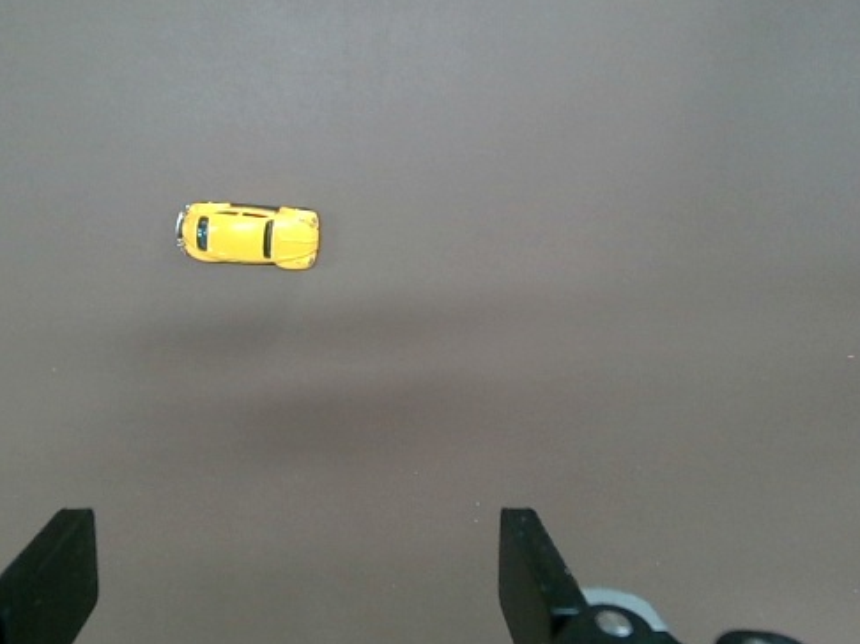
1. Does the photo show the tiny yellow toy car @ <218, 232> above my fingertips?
yes
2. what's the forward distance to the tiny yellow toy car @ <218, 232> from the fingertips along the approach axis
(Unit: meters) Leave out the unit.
0.357
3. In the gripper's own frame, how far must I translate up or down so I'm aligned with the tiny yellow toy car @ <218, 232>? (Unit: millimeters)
54 up
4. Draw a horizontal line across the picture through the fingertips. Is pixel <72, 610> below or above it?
below
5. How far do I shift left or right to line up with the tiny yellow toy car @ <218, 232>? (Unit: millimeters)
84 to the left
